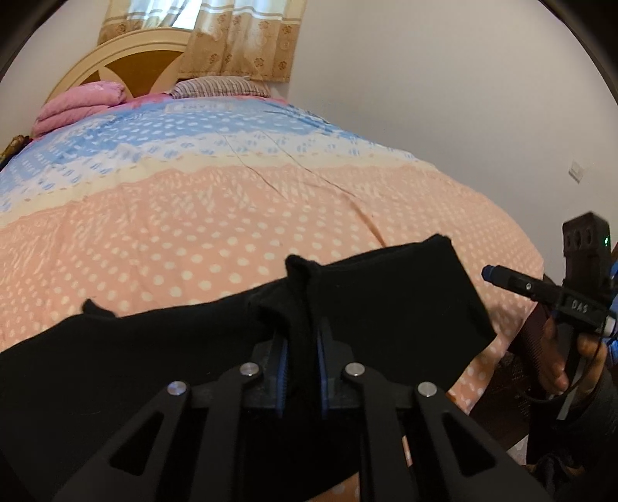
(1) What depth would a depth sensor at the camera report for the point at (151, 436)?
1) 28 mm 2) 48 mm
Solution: 2)
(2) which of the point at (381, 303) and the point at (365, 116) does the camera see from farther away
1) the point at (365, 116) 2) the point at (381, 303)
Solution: 1)
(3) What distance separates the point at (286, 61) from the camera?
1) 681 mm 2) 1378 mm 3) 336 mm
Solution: 2)
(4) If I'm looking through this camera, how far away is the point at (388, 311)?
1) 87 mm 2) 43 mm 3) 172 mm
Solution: 3)
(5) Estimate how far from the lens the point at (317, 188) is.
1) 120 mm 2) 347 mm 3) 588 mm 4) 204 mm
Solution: 2)
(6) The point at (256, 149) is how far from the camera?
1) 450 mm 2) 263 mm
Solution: 1)
